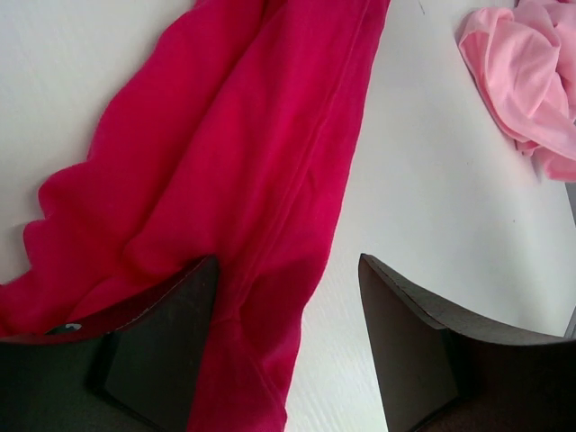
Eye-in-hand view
Q: please estimate depth for the spot at pixel (324, 74)
A: About 18.5 centimetres from the camera.
Q: Taking 20 centimetres as the threshold, is the spot at pixel (488, 197) beyond it from the camera? Return a boolean.
A: True
Q: If you measured from the camera, would the spot at pixel (239, 334) or the spot at pixel (477, 188) be closer?
A: Should be the spot at pixel (239, 334).
